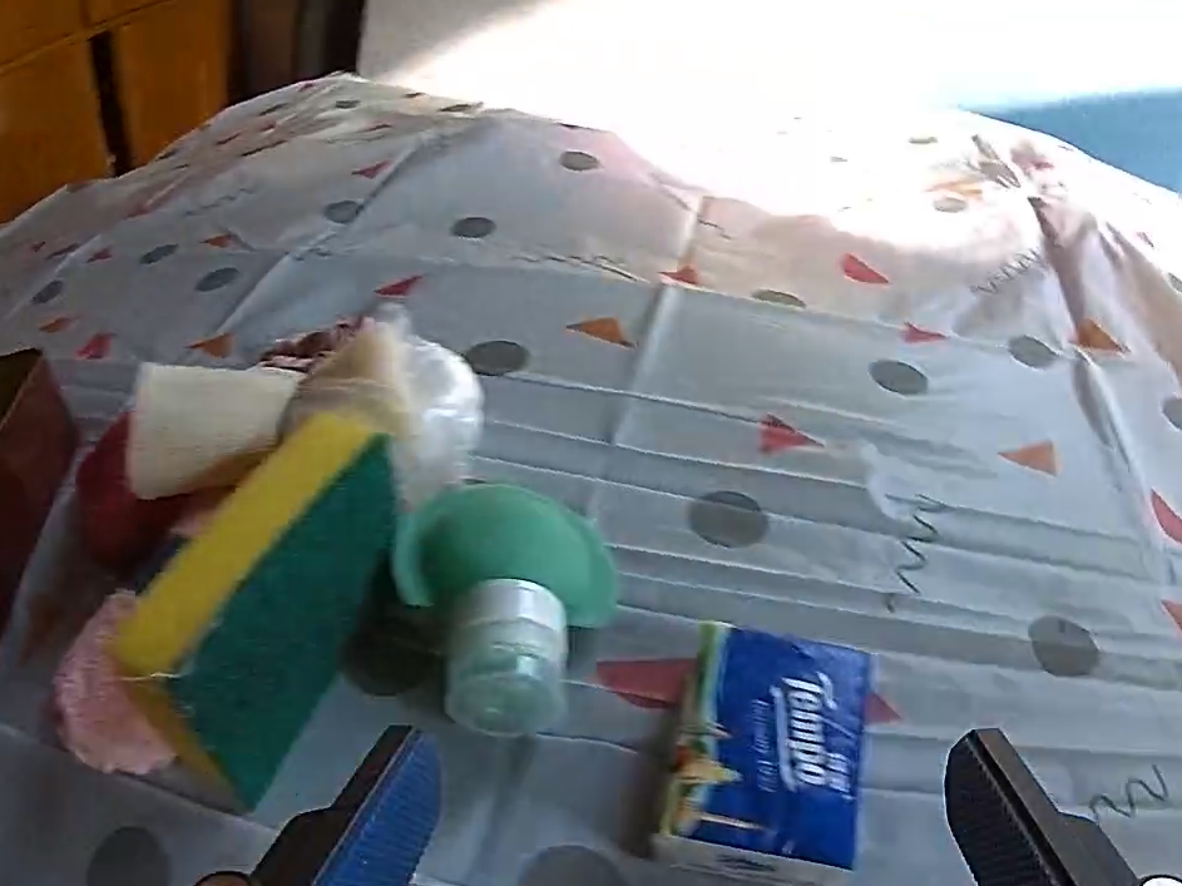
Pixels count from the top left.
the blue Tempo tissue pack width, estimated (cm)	5.2
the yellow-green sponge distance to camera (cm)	16.8
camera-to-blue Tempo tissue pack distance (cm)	20.8
